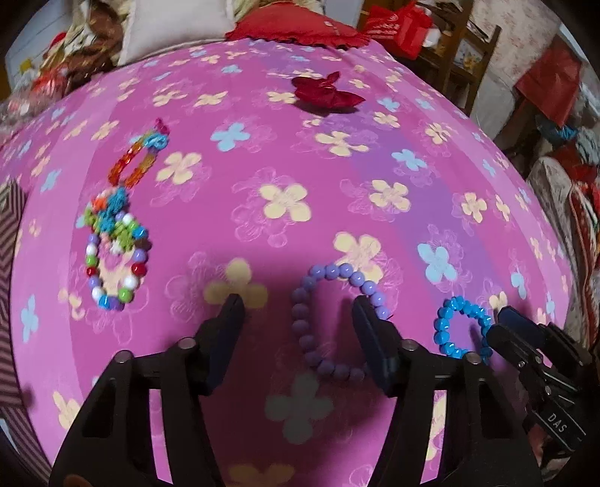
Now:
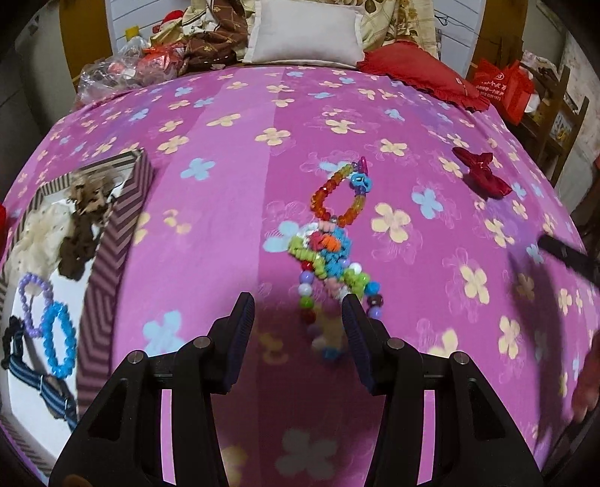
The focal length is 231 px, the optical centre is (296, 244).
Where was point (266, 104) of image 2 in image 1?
[111, 102]
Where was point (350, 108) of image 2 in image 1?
[184, 78]
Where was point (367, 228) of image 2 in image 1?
[152, 181]
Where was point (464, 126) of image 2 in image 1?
[325, 61]
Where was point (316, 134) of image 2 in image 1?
[140, 113]
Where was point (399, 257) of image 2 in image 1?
[177, 197]
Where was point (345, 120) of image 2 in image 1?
[172, 91]
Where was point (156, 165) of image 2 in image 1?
[28, 189]
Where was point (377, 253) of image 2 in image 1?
[156, 200]
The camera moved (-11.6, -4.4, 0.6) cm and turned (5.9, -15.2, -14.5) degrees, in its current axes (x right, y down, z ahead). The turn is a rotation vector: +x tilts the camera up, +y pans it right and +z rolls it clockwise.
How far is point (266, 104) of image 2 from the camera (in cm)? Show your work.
Same point in image 1: (111, 102)
Lens distortion: too large to triangulate
Depth ≈ 30.2 cm
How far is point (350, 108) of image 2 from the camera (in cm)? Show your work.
Same point in image 1: (184, 78)
Lens distortion: too large to triangulate
Depth ≈ 30.7 cm
